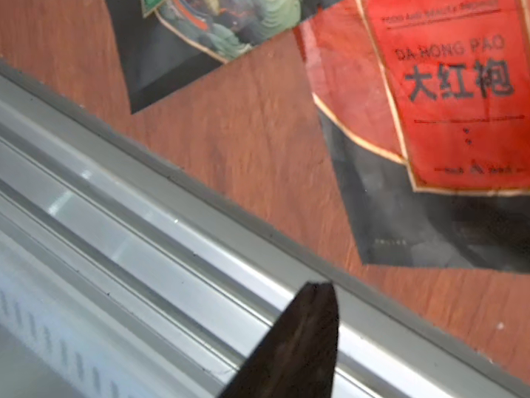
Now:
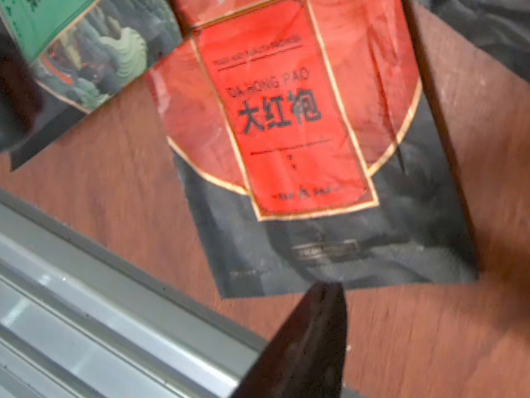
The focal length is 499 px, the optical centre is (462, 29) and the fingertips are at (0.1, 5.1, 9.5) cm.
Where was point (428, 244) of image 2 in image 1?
out of view
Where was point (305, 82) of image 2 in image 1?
[498, 51]
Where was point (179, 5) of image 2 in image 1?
out of view
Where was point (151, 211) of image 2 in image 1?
[279, 165]
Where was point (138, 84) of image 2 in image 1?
[284, 36]
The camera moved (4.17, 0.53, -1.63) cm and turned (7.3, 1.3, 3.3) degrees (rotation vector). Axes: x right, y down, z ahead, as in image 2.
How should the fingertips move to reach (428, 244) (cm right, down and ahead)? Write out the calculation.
Match in image 1: out of view, so can't triangulate
Depth by eye ≈ 11.4 cm
Right of the camera ≈ -0.8 cm
Down from the camera ≈ 4.6 cm
Offset = (right, down, depth) - fingertips = (-0.8, 4.6, 11.4) - (0.1, 5.1, 9.5) = (-0.9, -0.5, 1.9) cm
Is that point where the fingertips would close? no
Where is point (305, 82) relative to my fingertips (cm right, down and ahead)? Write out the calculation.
Match in image 1: (498, 51)
Lens distortion: small
With the camera's turn undone = (498, 51) rotated by (-7.3, -1.3, -3.3) degrees = (490, 113)
Shift in x = 490 - 305 = 185 px
Pixels from centre = 490 - 462 = 28 px
Depth = (focal length * move right - pixels from centre * move ahead) / shift = (499 * 4.17 - 28 * (-1.63)) / 185 = (2080.83 - (-45.64)) / 185 = 2126.47 / 185 = 11.5 cm
Right of the camera = (x - centre x) * depth / focal length = (305 - 462) * 11.5 / 499 = -3.6 cm
Down from the camera = (y - centre y) * depth / focal length = (82 - 29) * 11.5 / 499 = 1.2 cm
Offset = (right, down, depth) - fingertips = (-3.6, 1.2, 11.5) - (0.1, 5.1, 9.5) = (-3.7, -3.9, 2.0) cm
Is that point where the fingertips would close? no
